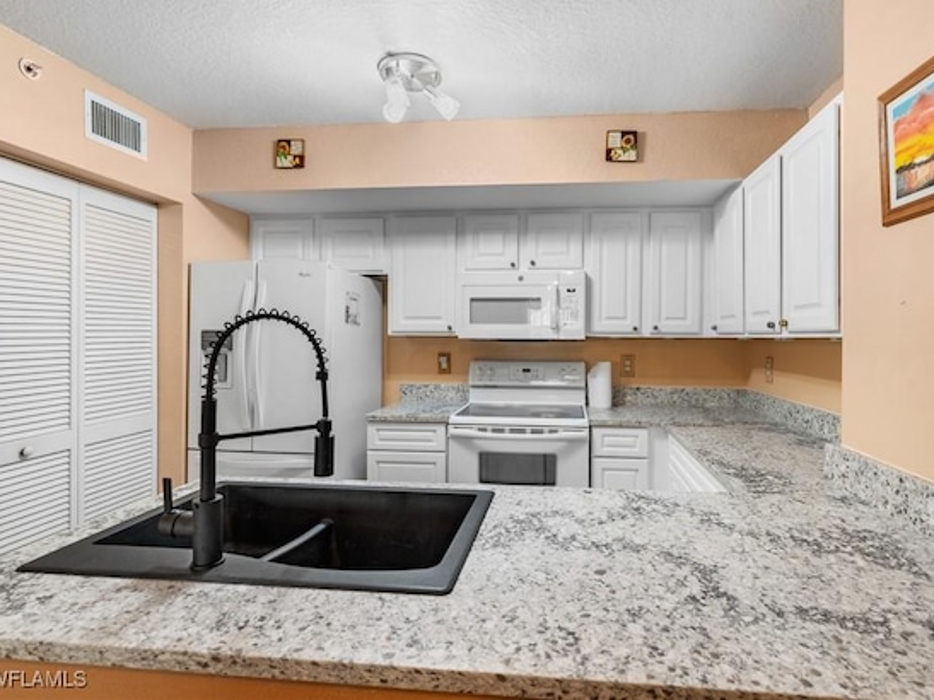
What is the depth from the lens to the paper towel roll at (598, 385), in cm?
303.1
